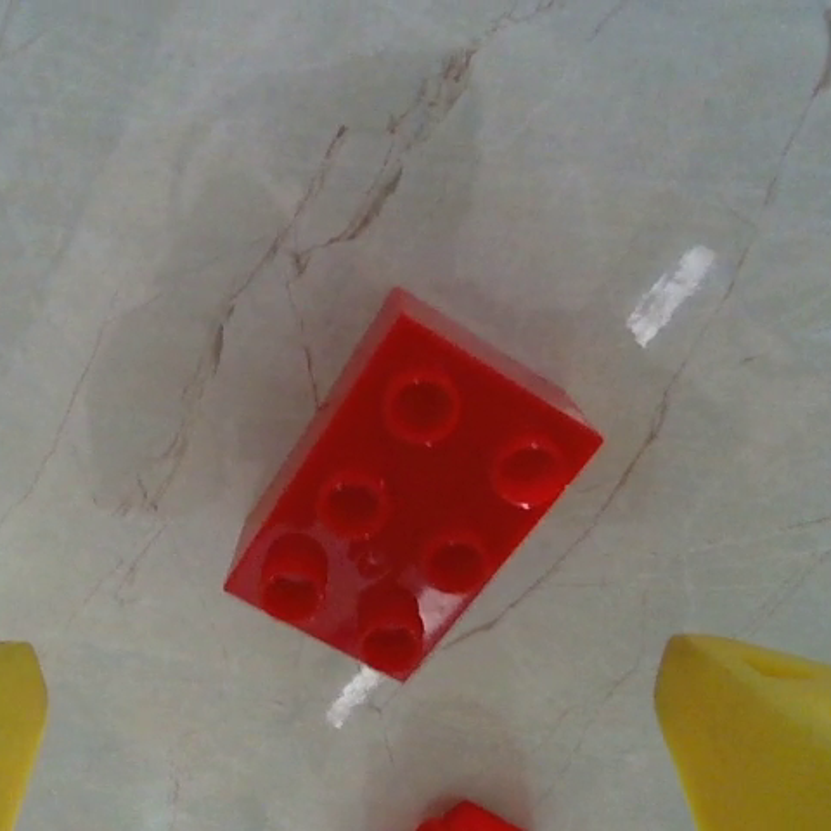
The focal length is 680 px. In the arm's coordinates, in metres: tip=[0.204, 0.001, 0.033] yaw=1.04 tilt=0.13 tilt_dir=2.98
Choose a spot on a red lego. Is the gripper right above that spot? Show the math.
Red lego: pixel (411, 480)
Going straight down, the gripper lands at: (349, 645)
Offset right in the image ≈ 0.009 m
Offset up in the image ≈ 0.026 m
Image right, in the arm's axes = (cos(yaw), sin(yaw)) = (cos(1.04), sin(1.04)) = (0.506, 0.862)
Image up, in the arm's axes = (-sin(yaw), cos(yaw)) = (-0.862, 0.506)
Move = offset right · image right + offset up · image up = 0.009 · (0.506, 0.862) + 0.026 · (-0.862, 0.506) = (-0.018, 0.021) m
Target = tip + move = (0.204, 0.001) + (-0.018, 0.021) = (0.186, 0.022) m
Distance to move = √((-0.018)² + 0.021²) = 0.028 m
Lined up (within 0.02 m)? 0.028 ≥ 0.02, so no
